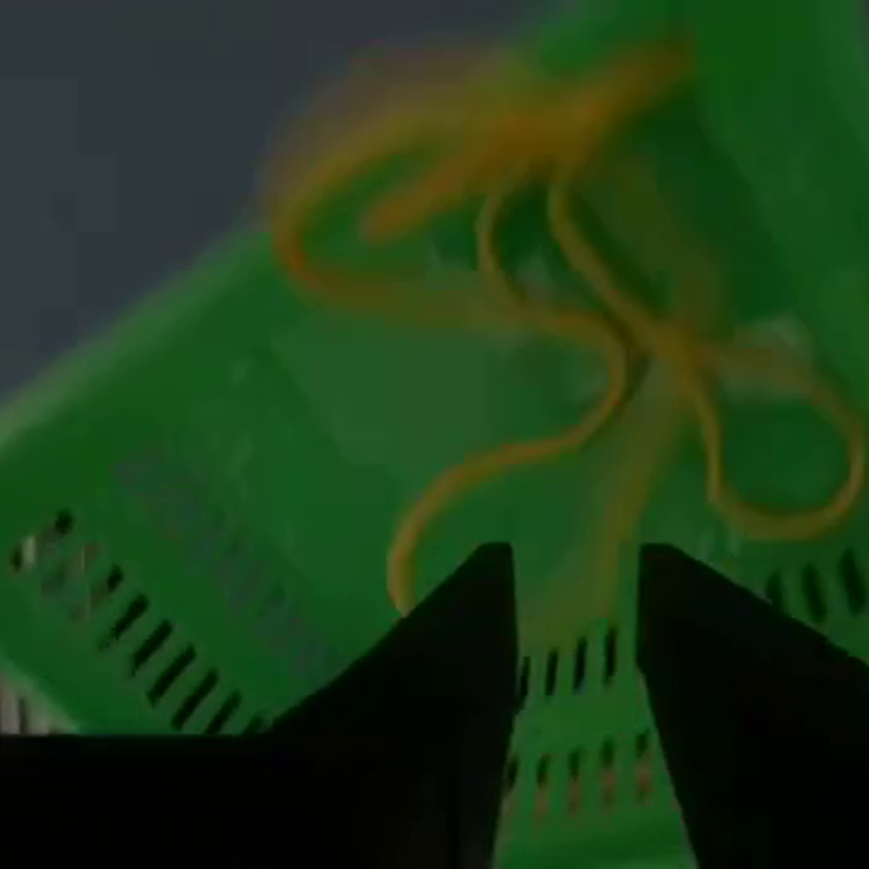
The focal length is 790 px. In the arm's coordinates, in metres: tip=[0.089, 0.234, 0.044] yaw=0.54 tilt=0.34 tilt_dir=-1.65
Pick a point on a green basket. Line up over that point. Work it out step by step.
Green basket: at (189, 517)
Spot straight below the gripper: (617, 395)
Offset right in the image ≈ -0.086 m
Offset up in the image ≈ -0.032 m
Image right, in the arm's axes = (cos(yaw), sin(yaw)) = (cos(0.54), sin(0.54)) = (0.858, 0.514)
Image up, in the arm's axes = (-sin(yaw), cos(yaw)) = (-0.514, 0.858)
Move = offset right × image right + offset up × image up = -0.086 × (0.858, 0.514) + (-0.032) × (-0.514, 0.858) = (-0.057, -0.072) m
New position = tip + move = (0.089, 0.234) + (-0.057, -0.072) = (0.032, 0.162) m
Distance to move = √((-0.057)² + (-0.072)²) = 0.092 m
Lined up to begin with (within 0.02 m)? 0.092 ≥ 0.02, so no
